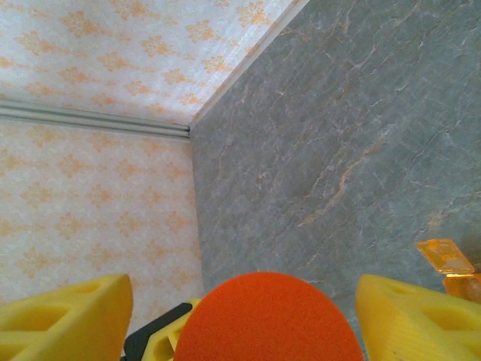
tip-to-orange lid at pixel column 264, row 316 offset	Right 1 cm, down 0 cm, back 1 cm.
